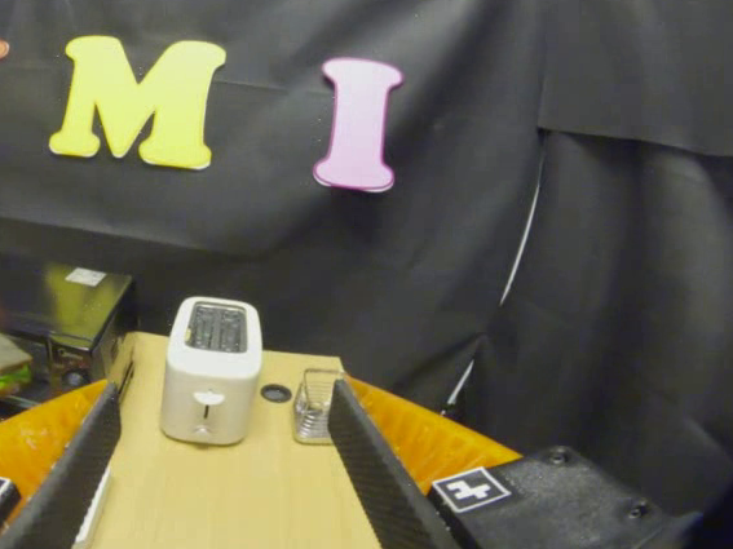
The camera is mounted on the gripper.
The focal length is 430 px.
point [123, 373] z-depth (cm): 49
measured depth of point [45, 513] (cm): 5
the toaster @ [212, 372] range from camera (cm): 44
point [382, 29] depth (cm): 72
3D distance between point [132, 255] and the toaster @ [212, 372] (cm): 40
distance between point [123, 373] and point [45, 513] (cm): 52
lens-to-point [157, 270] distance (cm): 71
